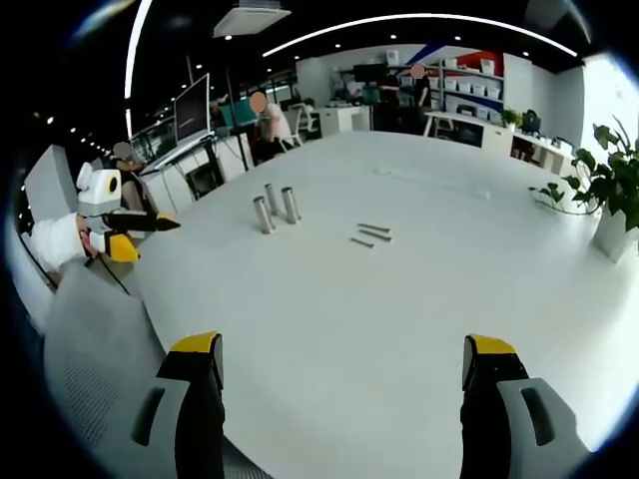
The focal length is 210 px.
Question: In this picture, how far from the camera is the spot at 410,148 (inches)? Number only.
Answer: 27.8

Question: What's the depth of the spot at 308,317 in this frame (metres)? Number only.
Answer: 0.223

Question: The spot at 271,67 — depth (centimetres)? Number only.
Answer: 366.2

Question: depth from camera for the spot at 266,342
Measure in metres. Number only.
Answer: 0.201

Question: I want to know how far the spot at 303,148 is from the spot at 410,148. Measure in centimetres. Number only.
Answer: 44.1

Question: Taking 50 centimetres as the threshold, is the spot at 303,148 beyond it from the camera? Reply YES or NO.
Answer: YES

